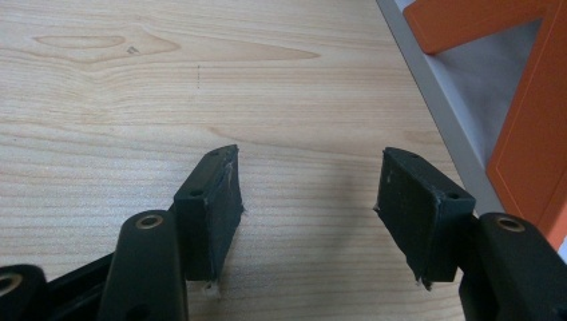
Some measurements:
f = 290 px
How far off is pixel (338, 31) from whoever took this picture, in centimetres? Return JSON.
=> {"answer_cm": 17.3}
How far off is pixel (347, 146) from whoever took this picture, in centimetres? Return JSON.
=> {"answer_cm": 13.1}
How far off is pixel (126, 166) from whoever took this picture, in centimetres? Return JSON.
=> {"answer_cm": 10.9}
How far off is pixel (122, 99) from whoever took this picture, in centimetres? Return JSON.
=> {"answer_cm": 12.3}
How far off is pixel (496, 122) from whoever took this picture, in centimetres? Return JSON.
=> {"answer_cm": 14.0}
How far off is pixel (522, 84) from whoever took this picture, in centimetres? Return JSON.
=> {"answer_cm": 10.5}
